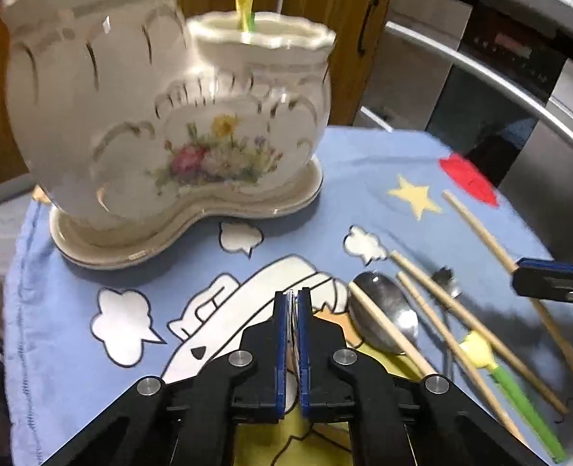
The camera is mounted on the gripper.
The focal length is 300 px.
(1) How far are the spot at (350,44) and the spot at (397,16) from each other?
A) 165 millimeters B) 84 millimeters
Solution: A
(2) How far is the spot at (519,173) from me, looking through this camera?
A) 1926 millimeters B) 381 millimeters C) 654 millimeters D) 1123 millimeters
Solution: B
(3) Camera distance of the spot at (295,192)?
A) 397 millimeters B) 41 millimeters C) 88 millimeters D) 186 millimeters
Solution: D
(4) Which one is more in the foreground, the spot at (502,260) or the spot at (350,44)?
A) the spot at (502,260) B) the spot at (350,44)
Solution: A
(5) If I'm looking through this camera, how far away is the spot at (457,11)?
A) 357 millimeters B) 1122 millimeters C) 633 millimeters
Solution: A
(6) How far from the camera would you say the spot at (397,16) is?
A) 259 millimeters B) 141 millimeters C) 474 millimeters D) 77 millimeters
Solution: C
